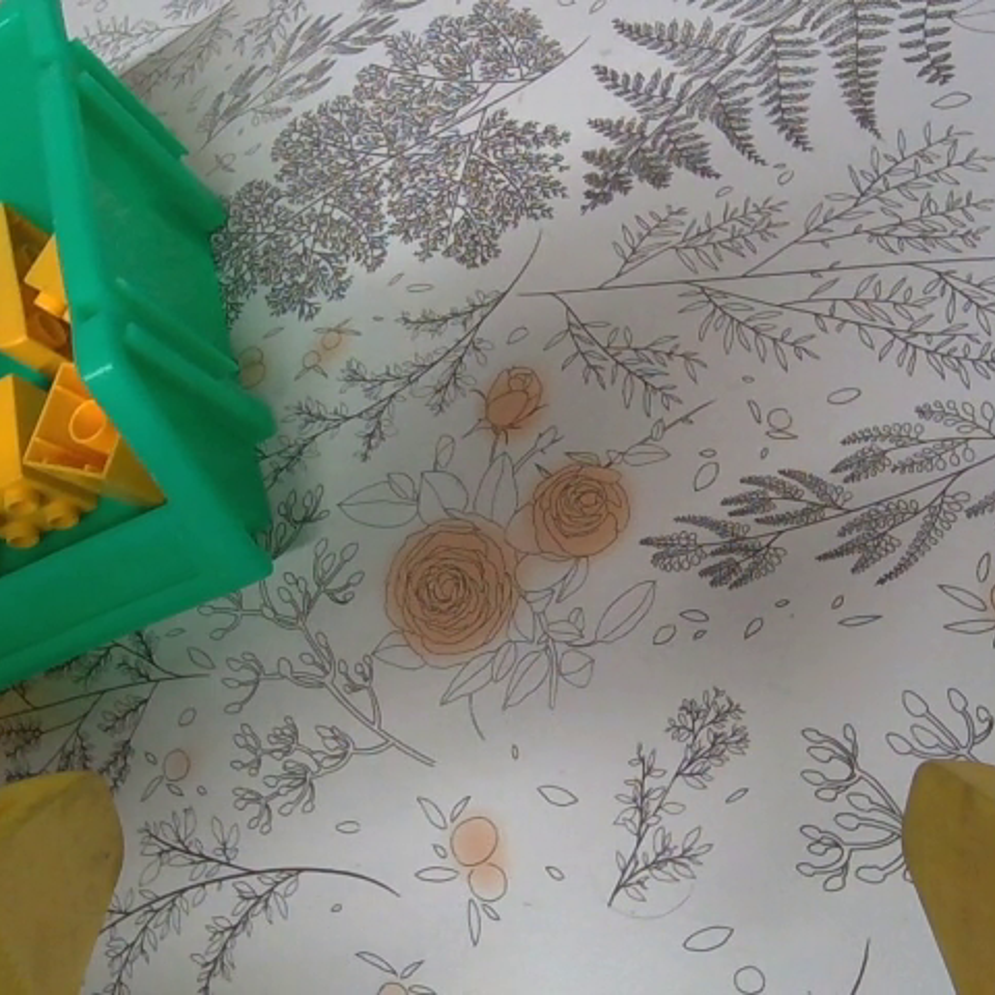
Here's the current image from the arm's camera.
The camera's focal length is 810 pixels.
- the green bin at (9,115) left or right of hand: left
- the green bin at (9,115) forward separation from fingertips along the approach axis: 21 cm
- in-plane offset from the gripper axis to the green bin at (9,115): 16 cm to the left, 7 cm up
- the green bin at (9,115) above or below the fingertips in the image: above
